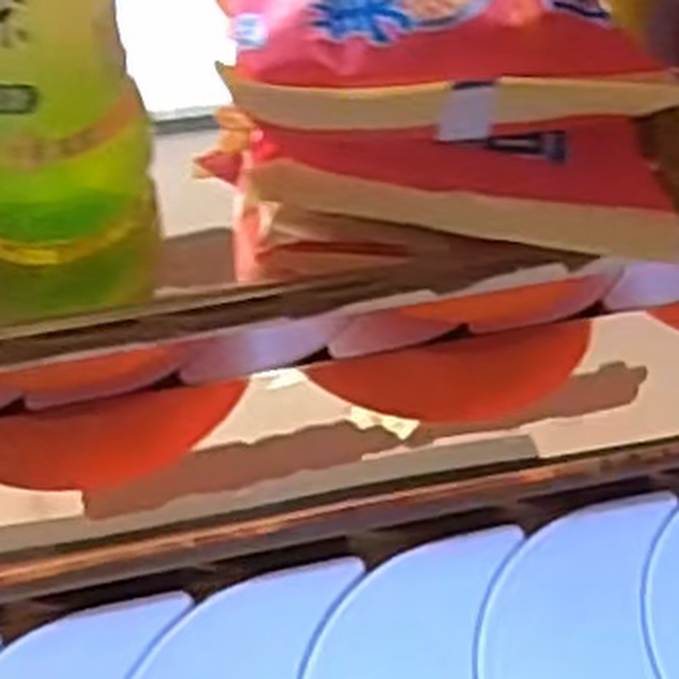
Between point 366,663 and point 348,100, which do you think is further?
point 366,663

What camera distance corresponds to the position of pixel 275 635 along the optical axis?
501 millimetres

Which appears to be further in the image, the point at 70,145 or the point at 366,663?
the point at 366,663

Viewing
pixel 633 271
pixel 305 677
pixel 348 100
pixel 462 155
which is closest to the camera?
pixel 348 100

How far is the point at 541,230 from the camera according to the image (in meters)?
0.36

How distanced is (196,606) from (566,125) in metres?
0.27

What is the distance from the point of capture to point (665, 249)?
0.35m

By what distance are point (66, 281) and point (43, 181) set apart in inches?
1.81

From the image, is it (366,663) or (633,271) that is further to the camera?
(633,271)

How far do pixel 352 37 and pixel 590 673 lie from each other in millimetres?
303

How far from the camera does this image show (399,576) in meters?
0.52

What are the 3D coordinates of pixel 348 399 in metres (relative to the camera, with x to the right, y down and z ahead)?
(0.005, 0.033, 0.665)

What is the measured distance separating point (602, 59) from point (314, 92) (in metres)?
0.08

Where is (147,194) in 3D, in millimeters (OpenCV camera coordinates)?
(-62, -47, 374)

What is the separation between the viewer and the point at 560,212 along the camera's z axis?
355mm

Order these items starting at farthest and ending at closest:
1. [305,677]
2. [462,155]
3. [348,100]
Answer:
[305,677], [462,155], [348,100]

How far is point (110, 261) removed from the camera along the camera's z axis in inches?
14.52

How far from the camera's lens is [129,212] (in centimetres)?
36.3

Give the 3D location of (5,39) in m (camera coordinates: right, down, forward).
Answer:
(-0.088, -0.079, 0.303)

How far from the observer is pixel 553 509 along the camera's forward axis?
55.5 cm

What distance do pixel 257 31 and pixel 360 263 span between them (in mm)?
95

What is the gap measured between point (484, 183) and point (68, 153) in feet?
0.41

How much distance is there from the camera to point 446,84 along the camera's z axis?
1.021 feet
